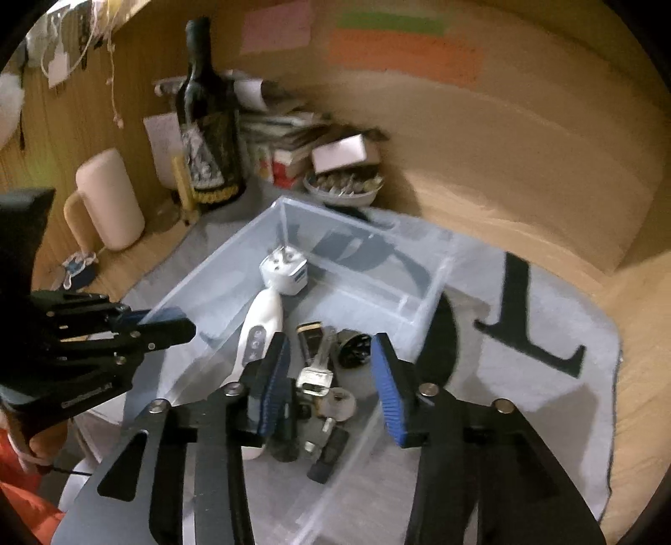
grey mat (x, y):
(523,359)
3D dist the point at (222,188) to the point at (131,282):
0.174 m
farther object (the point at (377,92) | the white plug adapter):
The point at (377,92)
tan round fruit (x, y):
Not in this picture
